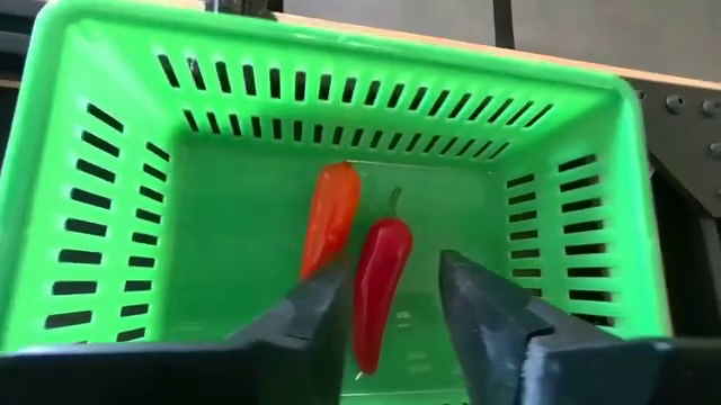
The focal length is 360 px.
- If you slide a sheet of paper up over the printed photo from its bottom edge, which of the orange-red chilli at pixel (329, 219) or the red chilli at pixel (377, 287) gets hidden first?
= the red chilli
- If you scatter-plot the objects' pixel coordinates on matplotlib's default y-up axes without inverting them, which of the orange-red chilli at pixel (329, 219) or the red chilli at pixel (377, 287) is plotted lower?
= the orange-red chilli
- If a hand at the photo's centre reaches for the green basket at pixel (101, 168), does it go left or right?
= left
